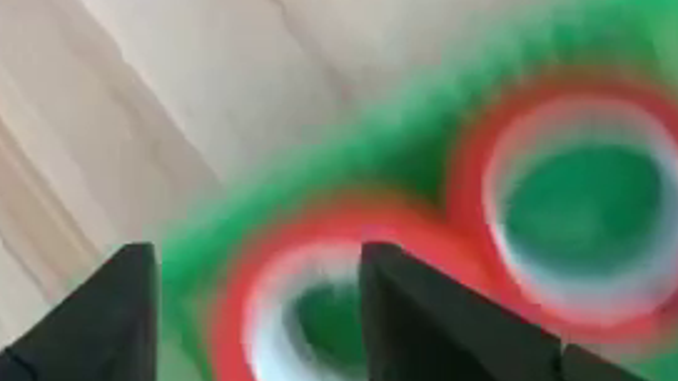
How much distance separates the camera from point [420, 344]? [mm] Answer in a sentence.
The distance between the lens and point [420, 344] is 90mm.

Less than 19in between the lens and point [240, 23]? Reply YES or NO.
YES

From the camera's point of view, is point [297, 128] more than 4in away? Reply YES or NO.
YES

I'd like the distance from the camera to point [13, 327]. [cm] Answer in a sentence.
Measured from the camera, point [13, 327] is 23.4cm away.

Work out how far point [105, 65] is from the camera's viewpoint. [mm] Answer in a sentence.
In this image, the depth of point [105, 65] is roughly 214mm.

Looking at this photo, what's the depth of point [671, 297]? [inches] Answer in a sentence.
The estimated depth of point [671, 297] from the camera is 7.6in.

